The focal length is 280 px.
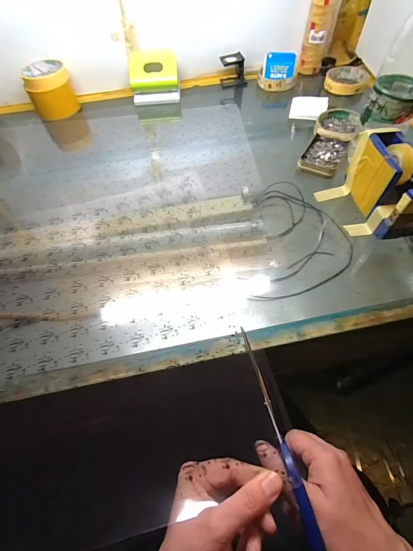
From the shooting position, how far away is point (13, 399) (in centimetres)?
28.4

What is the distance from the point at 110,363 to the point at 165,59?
0.61 meters

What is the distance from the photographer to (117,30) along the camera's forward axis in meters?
0.56

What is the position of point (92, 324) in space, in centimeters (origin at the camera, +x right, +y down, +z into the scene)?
(-13.2, 5.7, 32.4)

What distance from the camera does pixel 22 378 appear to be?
29.6cm

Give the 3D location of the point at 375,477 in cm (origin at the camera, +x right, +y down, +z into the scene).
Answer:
(52.8, 63.0, 87.0)

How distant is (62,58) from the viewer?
22.89 inches

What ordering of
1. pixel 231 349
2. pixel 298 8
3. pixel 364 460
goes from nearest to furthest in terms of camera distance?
pixel 231 349 < pixel 298 8 < pixel 364 460

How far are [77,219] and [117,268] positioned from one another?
0.12m

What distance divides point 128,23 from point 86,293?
0.56 m

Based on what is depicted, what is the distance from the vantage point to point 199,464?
24.4 centimetres

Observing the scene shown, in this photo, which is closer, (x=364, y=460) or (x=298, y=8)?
(x=298, y=8)

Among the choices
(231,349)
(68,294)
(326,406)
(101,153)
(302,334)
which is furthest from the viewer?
(326,406)

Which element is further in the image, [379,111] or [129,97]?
[129,97]

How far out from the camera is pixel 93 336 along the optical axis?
0.32m

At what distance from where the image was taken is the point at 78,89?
0.62 metres

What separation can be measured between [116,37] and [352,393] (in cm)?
124.7

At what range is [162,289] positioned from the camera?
13.56 inches

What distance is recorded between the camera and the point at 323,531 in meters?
0.21

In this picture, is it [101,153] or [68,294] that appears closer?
[68,294]

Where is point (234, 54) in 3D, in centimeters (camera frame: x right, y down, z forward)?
(6.0, -47.4, 60.4)

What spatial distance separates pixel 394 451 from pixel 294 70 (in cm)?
114.2

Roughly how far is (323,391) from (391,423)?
0.23 m
